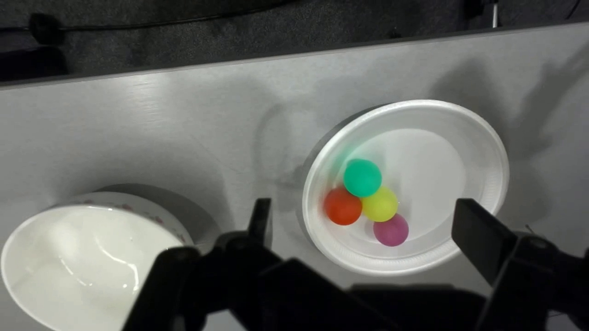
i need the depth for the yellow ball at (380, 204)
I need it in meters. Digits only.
0.36
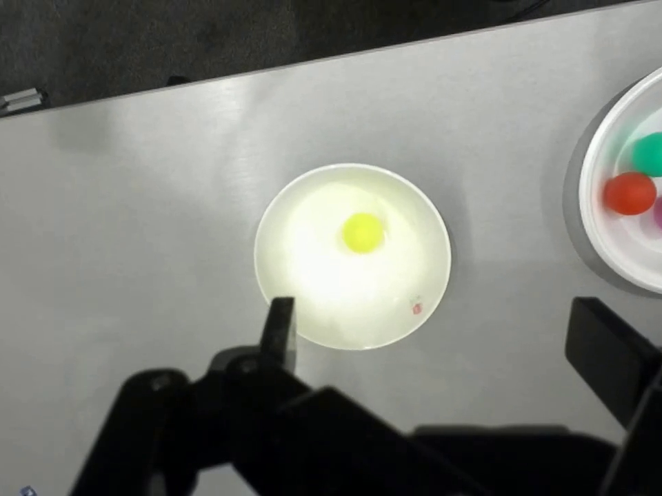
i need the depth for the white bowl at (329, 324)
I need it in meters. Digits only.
0.50
